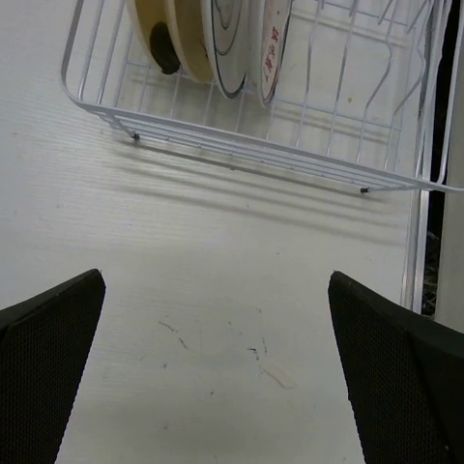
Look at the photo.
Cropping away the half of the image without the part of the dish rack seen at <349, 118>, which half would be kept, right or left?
right
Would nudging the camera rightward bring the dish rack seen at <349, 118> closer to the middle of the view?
yes
